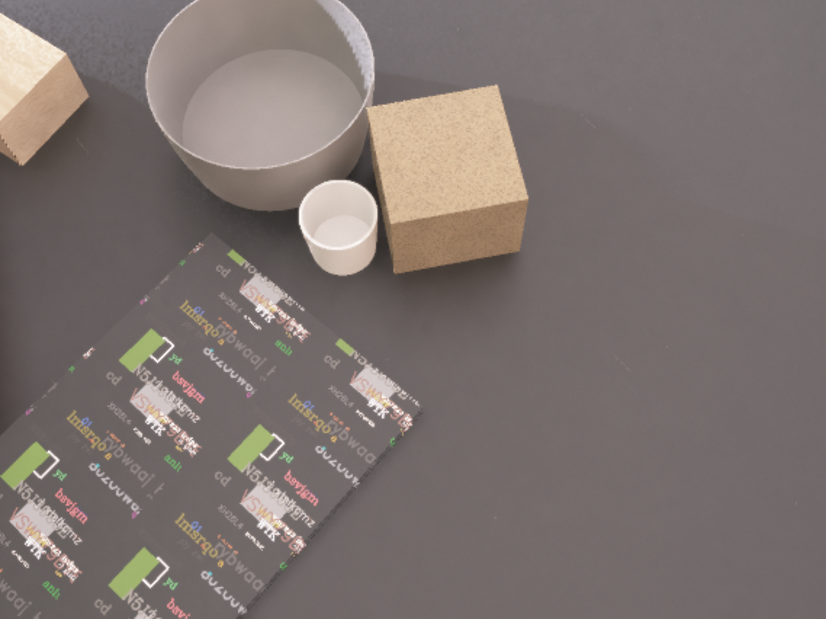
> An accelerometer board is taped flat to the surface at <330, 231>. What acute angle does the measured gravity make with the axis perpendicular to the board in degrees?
0 deg
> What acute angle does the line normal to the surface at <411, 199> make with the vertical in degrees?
0 deg
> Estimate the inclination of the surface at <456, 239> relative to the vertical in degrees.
0 deg
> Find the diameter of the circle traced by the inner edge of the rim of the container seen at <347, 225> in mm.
41 mm
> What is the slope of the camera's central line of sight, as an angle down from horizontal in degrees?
68 deg
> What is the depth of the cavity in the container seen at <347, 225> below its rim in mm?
36 mm
